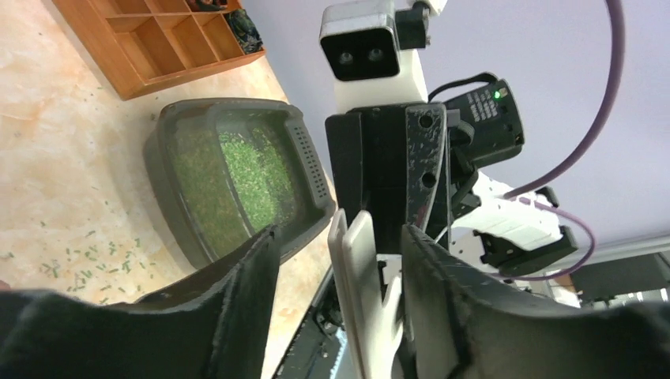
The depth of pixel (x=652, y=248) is 79.7 cm.
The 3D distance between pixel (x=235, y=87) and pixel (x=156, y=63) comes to 18.2 cm.
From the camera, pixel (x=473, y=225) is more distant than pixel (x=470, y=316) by 32.9 cm.
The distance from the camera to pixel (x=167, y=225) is 44.7 cm.
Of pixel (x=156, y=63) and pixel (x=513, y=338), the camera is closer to pixel (x=513, y=338).
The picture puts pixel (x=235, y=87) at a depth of 67.1 cm.
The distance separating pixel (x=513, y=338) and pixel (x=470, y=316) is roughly 2.0 cm.
